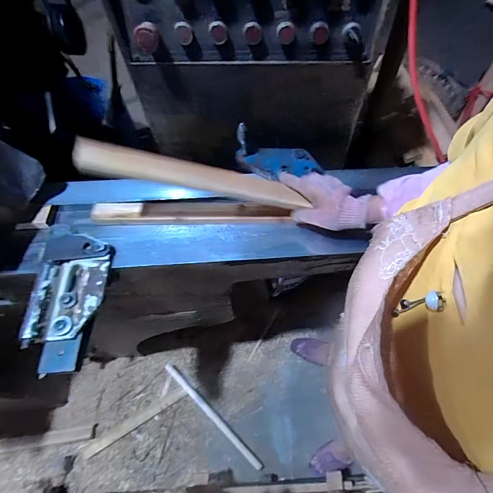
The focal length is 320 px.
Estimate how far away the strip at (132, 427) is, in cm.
114.7
